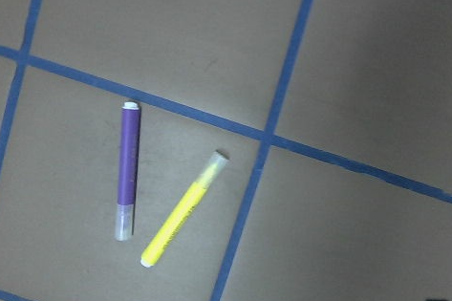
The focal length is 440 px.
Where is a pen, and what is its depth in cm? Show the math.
Position in the image: (198, 188)
Endpoints: (144, 264), (222, 155)
Span in the image = √((222 − 144)² + (264 − 155)²) = 134 px
Real span ≈ 13.9 cm
Distance from the camera = focal length × real span / span in the image = 440 × 13.9 / 134 = 45.6 cm
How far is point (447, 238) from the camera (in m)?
0.447
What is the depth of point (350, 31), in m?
0.427
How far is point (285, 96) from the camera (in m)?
0.435
